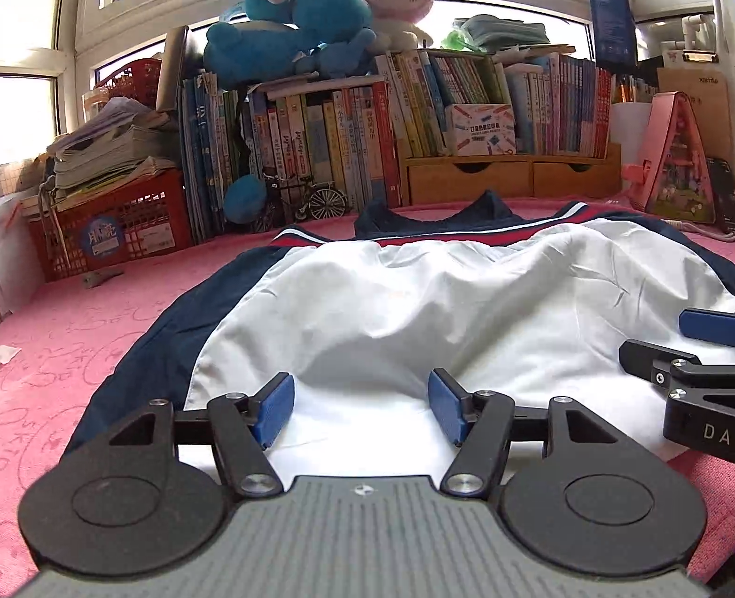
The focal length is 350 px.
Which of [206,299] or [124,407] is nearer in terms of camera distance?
[124,407]

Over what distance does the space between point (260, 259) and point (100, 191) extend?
37.0 cm

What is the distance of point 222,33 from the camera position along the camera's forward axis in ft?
1.313

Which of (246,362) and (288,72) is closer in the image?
(246,362)

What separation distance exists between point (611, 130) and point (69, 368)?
94.8 cm

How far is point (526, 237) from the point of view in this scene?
27.7 cm

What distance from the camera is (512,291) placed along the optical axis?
17.6 cm

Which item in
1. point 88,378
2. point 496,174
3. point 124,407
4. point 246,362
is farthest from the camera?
point 496,174

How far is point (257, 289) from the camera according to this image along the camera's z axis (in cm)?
20.5

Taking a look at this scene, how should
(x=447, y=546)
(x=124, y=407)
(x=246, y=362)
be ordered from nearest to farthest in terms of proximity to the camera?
(x=447, y=546), (x=124, y=407), (x=246, y=362)

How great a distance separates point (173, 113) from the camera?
45.2 cm

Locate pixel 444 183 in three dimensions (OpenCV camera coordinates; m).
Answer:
(0.129, -0.193, 0.555)

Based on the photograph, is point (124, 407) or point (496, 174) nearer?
point (124, 407)

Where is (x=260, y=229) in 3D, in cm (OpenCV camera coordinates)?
(-16.8, -10.9, 52.6)

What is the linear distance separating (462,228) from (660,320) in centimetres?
21.3

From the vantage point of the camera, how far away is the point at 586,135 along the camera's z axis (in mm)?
574

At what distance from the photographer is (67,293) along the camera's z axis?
399mm

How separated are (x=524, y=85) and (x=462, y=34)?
0.175 metres

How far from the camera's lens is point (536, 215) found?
493mm

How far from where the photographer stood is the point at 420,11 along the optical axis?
51.8 centimetres

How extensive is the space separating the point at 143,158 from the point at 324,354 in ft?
1.547

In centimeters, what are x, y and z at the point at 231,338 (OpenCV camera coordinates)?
(-7.2, 2.1, 17.5)

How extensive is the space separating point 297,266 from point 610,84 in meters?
0.784
